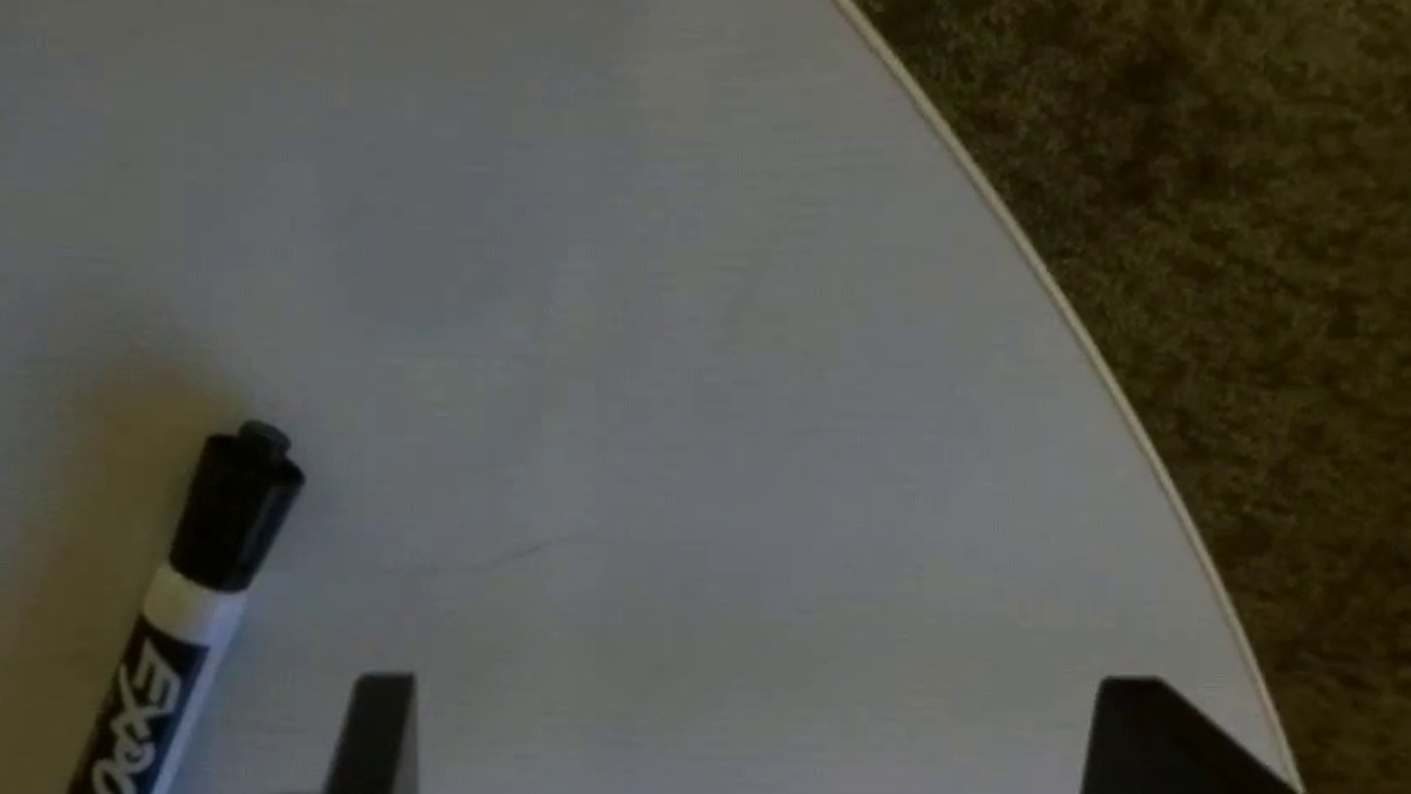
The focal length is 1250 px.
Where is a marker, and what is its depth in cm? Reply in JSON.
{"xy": [144, 697], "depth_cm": 23.8}
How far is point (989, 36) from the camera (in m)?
0.988
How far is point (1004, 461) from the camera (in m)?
0.253
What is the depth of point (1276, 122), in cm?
103.8
